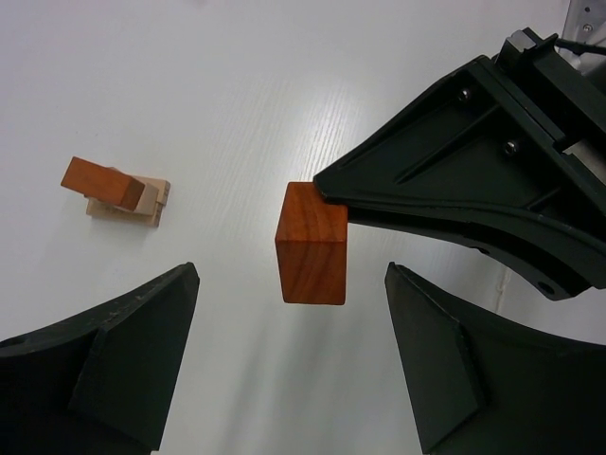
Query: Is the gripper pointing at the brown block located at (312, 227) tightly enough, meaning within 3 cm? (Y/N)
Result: Y
